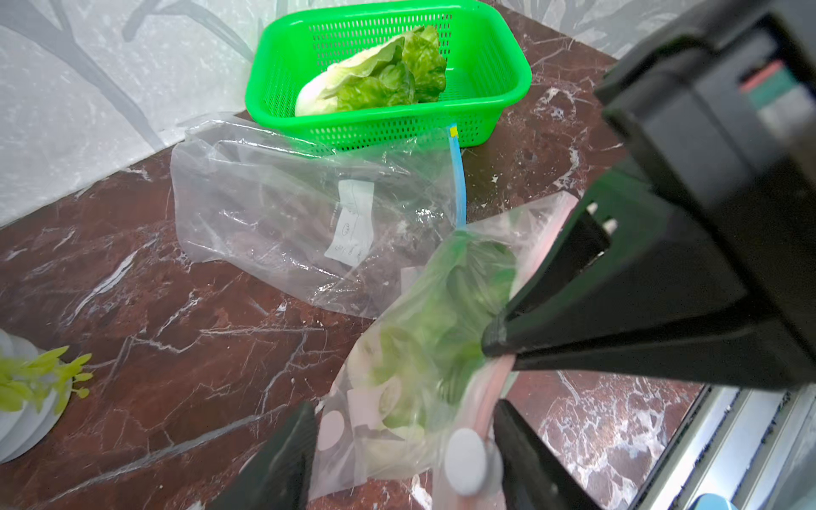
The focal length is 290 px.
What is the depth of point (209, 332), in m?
0.321
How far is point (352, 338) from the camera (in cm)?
31.4
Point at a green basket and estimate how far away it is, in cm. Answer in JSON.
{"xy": [310, 39], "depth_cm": 48.8}
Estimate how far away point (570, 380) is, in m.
0.289
